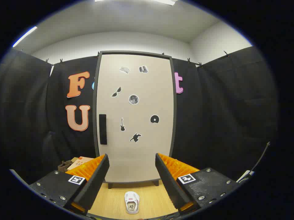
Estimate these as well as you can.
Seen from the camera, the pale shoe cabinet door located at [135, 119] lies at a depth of 37.3 centimeters.
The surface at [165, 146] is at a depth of 41.5 centimeters.
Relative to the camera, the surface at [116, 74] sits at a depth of 34.9 centimeters.
